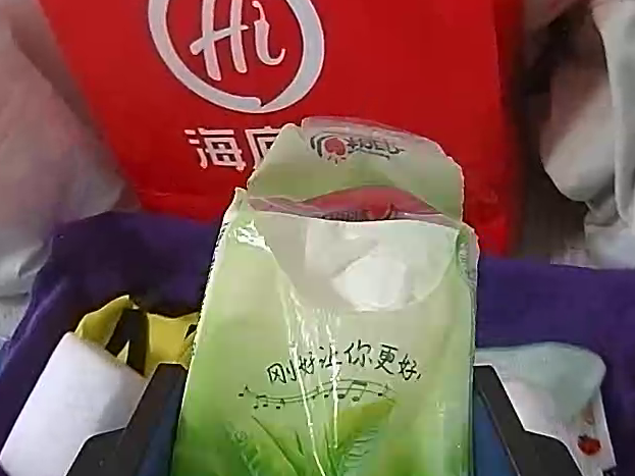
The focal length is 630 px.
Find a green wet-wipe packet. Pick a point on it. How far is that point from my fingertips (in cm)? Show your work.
Where the fingertips would meet: at (332, 393), depth ≈ 12.9 cm
Green wet-wipe packet: at (321, 458), depth ≈ 9.3 cm
Forward = object depth - fingertip depth = 9.3 - 12.9 = -3.6 cm
Right of the fingertips ≈ -0.2 cm
Down from the fingertips ≈ 0.1 cm
Distance = √(forward² + right² + down²) = √((-3.6)² + (-0.2)² + 0.1²) = 3.6 cm
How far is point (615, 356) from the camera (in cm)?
26.6
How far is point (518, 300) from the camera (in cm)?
29.2
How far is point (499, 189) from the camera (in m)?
0.29
